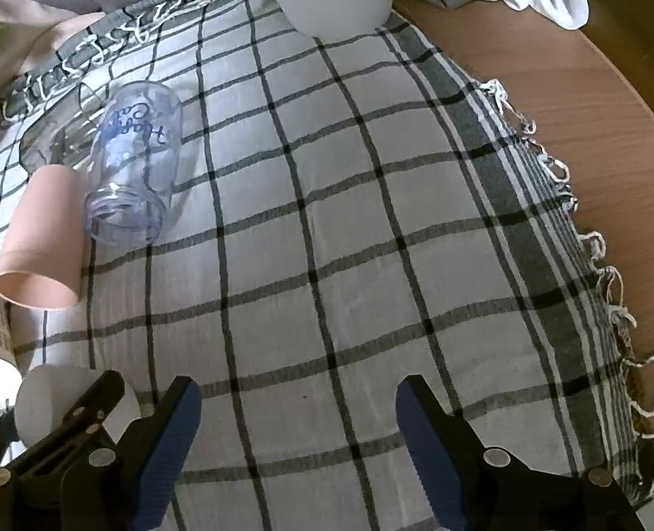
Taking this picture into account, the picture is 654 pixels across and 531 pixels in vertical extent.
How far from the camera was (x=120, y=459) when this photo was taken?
6.8 cm

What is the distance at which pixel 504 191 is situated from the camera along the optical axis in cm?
23.3

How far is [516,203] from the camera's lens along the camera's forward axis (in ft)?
0.748

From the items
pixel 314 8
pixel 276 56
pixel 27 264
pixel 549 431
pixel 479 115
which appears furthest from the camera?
pixel 276 56

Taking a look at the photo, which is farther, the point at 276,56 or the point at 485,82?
the point at 276,56

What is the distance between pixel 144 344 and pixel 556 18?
20.28 inches

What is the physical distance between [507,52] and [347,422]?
0.349 m

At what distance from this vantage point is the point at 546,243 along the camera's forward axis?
21.4cm

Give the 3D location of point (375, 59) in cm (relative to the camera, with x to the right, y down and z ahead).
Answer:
(4.6, -18.2, 30.0)

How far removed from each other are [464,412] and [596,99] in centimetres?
30.1

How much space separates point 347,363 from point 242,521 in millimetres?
114

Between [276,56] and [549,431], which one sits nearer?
[549,431]

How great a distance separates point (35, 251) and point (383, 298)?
0.779 feet

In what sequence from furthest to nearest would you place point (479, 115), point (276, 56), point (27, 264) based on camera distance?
point (276, 56) → point (479, 115) → point (27, 264)

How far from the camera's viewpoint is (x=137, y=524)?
0.056 meters

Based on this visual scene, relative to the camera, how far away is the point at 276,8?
0.365m

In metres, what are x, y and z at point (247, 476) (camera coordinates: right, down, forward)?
(-0.044, 0.121, 0.191)

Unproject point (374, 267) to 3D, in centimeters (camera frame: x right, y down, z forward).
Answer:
(2.9, 0.1, 22.8)

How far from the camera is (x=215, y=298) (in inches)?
9.38

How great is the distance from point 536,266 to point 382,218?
0.103 metres

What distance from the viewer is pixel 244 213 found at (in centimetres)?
26.0

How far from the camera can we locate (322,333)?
0.218 m

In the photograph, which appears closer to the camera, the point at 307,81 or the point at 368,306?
the point at 368,306
